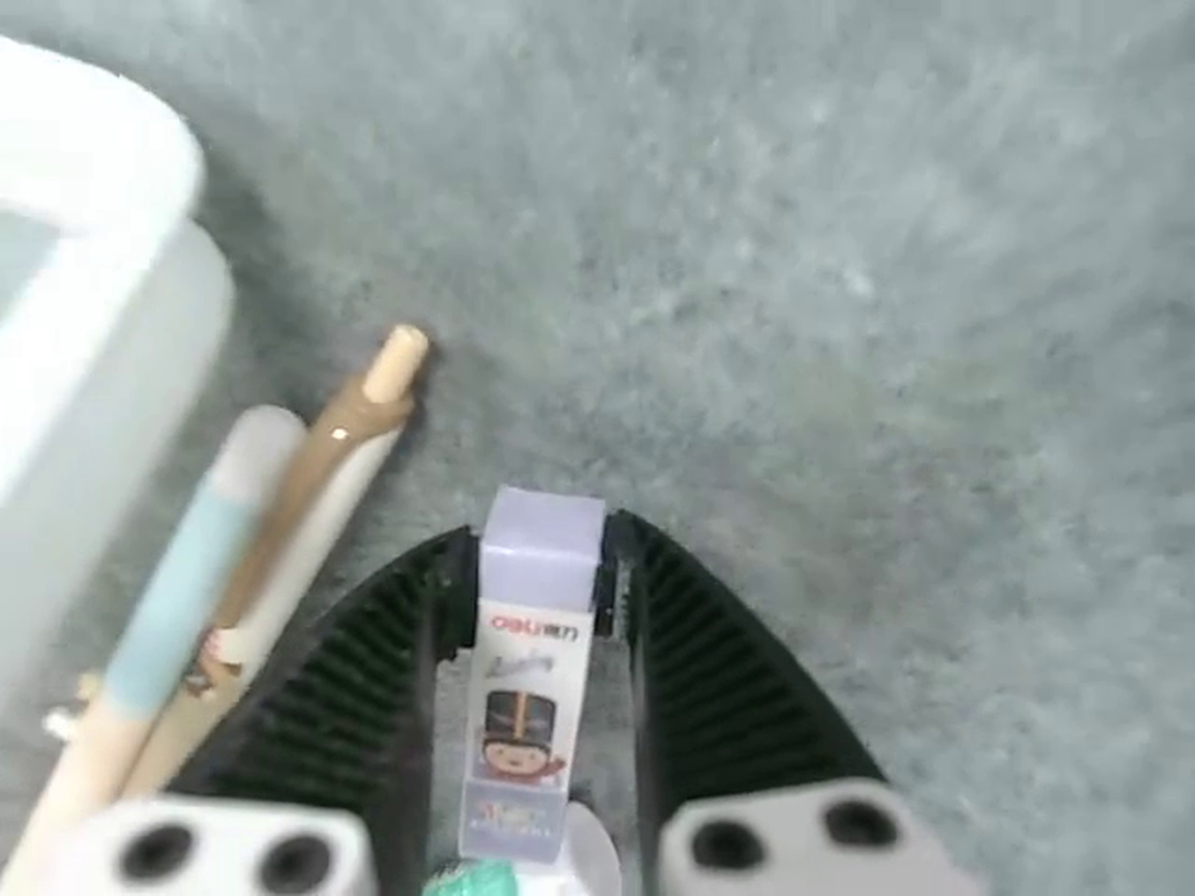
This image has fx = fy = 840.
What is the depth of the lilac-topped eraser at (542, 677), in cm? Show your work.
Real size: about 1.7 cm
Endpoints: (472, 671), (587, 681)
Size in pixels = sqrt((587 - 472)^2 + (681 - 671)^2) = 115 px
Depth = focal length * real size / size in pixels = 840 * 1.7 / 115 = 12.4 cm
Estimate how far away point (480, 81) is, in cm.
11.6
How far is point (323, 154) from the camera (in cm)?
12.0
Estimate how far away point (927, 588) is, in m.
0.142
